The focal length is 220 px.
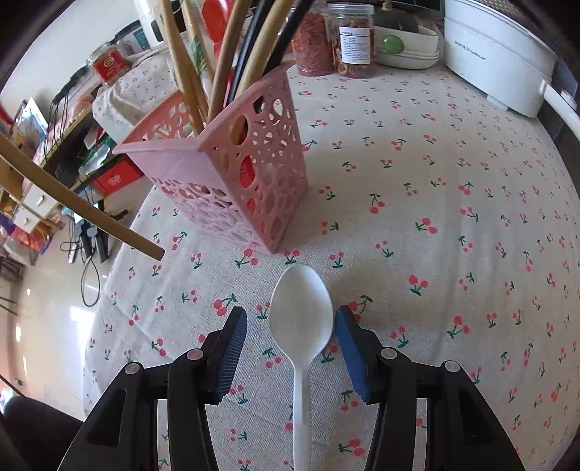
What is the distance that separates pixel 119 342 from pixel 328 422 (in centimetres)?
18.0

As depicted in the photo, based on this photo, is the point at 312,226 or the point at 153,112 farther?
the point at 312,226

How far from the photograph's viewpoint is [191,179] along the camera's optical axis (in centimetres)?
9.0

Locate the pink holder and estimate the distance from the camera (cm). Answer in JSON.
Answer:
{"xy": [253, 159], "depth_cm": 9.5}

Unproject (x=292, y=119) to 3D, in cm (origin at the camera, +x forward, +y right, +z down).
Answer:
(11.2, 0.0, -7.8)

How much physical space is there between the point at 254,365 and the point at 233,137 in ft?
0.41

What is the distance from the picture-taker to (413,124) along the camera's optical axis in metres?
0.18

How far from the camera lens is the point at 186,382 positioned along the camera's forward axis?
0.199 feet

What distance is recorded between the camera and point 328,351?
120mm

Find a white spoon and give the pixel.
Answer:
(301, 319)

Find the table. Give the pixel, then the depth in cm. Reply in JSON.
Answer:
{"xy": [453, 217], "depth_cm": 13.6}

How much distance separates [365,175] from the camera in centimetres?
16.3

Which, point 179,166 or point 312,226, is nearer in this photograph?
point 179,166

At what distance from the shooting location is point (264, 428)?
10.6cm

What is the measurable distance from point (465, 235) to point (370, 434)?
150 millimetres

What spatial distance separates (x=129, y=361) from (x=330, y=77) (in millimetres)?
398

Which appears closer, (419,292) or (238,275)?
(419,292)

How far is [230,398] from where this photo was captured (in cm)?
11.7

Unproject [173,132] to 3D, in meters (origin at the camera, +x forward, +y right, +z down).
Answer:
(0.108, -0.073, -0.076)

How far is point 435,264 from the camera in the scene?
0.415 ft
